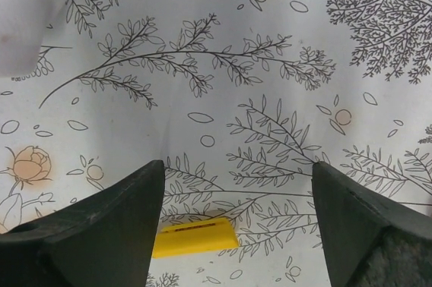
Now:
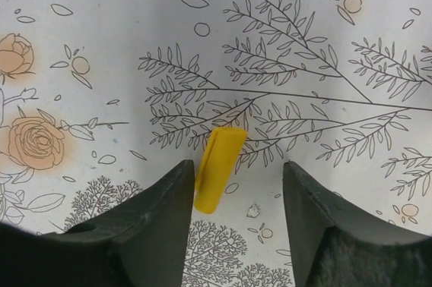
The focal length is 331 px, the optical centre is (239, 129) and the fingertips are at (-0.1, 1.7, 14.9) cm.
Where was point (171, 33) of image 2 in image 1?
[179, 144]
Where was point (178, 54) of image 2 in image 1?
[185, 162]
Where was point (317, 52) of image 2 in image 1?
[312, 158]
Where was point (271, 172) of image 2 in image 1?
[273, 260]
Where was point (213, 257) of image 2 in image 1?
out of view
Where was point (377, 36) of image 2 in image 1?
[365, 144]
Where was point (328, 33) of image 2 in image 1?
[321, 142]
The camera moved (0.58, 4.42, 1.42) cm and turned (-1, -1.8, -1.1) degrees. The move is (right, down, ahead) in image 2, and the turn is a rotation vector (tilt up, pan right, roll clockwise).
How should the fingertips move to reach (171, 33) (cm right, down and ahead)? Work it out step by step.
Match in image 1: (179, 144)
Lens distortion: small
Without the rotation = (179, 144) rotated by (1, 1.8, 1.1) degrees = (189, 137)
Shift in y = 137 − 33 = 104 px
Pixels from centre = 137 − 129 = 8 px
Depth = (focal length × move down − pixels from centre × move ahead) / shift = (331 × 4.42 − 8 × 1.42) / 104 = (1463.02 − 11.36) / 104 = 1451.66 / 104 = 14.0 cm
Right of the camera = (x − centre x) × depth / focal length = (171 − 239) × 14.0 / 331 = -2.9 cm
Down from the camera = (y − centre y) × depth / focal length = (33 − 129) × 14.0 / 331 = -4.1 cm
From the fingertips = (right, down, depth) − fingertips = (-2.9, -4.1, 14.0) − (-0.1, 1.7, 14.9) = (-2.8, -5.8, -0.9) cm
Between the fingers? no
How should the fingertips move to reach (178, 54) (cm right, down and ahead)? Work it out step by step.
Match in image 1: (185, 162)
Lens distortion: small
Without the rotation = (185, 162) rotated by (1, 1.8, 1.1) degrees = (195, 155)
Shift in y = 155 − 54 = 101 px
Pixels from centre = 155 − 129 = 26 px
Depth = (focal length × move down − pixels from centre × move ahead) / shift = (331 × 4.42 − 26 × 1.42) / 101 = (1463.02 − 36.92) / 101 = 1426.1 / 101 = 14.1 cm
Right of the camera = (x − centre x) × depth / focal length = (178 − 239) × 14.1 / 331 = -2.6 cm
Down from the camera = (y − centre y) × depth / focal length = (54 − 129) × 14.1 / 331 = -3.2 cm
From the fingertips = (right, down, depth) − fingertips = (-2.6, -3.2, 14.1) − (-0.1, 1.7, 14.9) = (-2.5, -4.9, -0.8) cm
Between the fingers? no
